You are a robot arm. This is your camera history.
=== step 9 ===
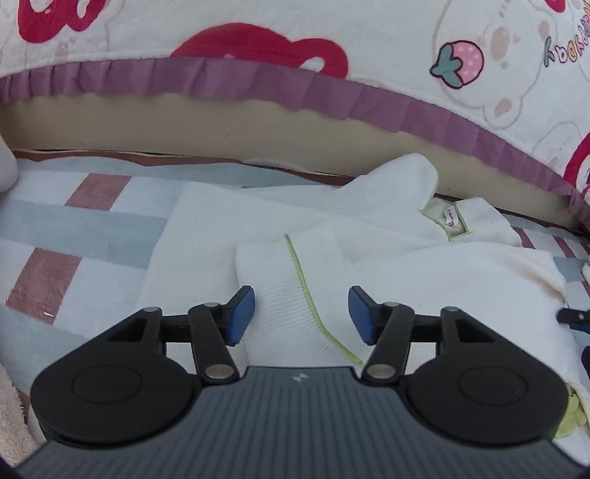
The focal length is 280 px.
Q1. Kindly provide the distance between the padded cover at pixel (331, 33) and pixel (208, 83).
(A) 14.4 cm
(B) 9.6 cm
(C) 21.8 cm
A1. (A) 14.4 cm

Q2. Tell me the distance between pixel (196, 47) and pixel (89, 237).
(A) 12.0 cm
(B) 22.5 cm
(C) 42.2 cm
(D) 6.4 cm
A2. (B) 22.5 cm

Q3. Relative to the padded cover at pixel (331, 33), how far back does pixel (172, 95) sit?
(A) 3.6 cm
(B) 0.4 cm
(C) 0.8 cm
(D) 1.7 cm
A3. (A) 3.6 cm

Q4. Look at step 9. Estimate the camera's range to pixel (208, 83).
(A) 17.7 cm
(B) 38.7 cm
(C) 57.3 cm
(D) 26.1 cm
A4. (D) 26.1 cm

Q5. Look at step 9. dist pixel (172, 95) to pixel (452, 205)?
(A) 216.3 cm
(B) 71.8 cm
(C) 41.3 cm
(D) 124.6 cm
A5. (C) 41.3 cm

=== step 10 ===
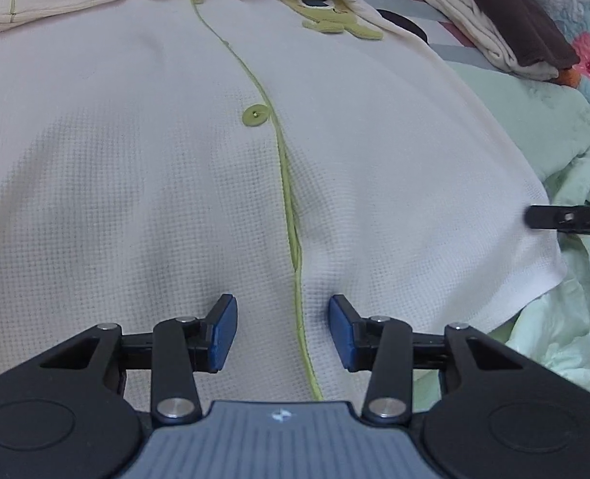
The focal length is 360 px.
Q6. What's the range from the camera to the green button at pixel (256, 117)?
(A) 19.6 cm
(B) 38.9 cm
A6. (A) 19.6 cm

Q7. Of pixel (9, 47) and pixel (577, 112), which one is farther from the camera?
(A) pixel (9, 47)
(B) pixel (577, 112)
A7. (B) pixel (577, 112)

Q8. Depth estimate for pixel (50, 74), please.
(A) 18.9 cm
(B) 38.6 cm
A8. (A) 18.9 cm

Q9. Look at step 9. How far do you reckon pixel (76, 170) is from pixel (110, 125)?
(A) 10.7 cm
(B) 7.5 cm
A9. (B) 7.5 cm

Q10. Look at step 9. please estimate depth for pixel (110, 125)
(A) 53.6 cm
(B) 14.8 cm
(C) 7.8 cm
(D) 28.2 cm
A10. (D) 28.2 cm

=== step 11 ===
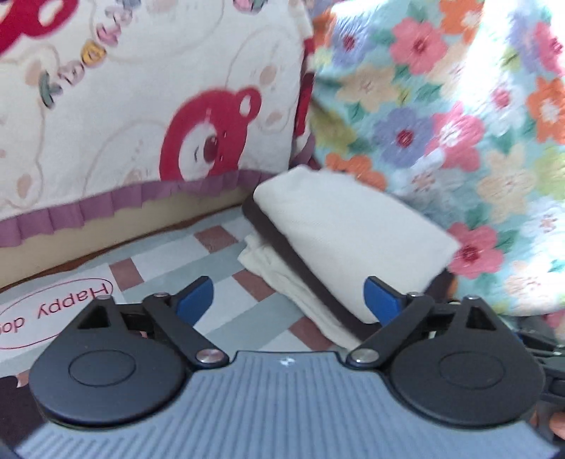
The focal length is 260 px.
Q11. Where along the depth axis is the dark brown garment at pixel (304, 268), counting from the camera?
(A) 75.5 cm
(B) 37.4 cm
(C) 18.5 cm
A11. (B) 37.4 cm

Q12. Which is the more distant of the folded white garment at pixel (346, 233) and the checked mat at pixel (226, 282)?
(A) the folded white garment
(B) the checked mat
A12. (B) the checked mat

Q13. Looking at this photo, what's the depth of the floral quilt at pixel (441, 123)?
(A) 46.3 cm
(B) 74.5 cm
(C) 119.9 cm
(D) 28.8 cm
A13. (A) 46.3 cm

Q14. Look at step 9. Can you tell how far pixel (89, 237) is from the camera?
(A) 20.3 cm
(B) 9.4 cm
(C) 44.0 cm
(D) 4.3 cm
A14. (A) 20.3 cm

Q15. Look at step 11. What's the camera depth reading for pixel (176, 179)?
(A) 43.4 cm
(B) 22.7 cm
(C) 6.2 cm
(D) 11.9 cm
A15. (A) 43.4 cm

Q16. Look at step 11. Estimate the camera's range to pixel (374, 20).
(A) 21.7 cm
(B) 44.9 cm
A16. (B) 44.9 cm

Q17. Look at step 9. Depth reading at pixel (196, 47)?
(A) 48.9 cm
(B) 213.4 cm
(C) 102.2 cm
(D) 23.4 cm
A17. (D) 23.4 cm

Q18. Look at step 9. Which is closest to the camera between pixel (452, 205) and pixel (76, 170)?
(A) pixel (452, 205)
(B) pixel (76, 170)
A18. (B) pixel (76, 170)

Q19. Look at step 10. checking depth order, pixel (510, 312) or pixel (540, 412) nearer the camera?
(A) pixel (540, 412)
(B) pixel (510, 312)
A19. (A) pixel (540, 412)

